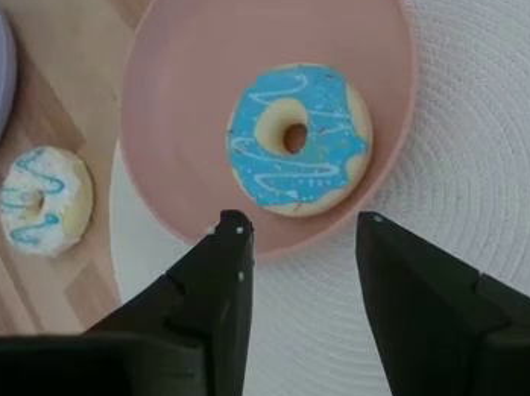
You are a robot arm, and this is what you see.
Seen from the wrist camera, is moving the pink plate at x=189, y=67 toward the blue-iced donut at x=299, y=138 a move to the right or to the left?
right
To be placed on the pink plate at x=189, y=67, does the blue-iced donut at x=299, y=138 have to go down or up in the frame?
up
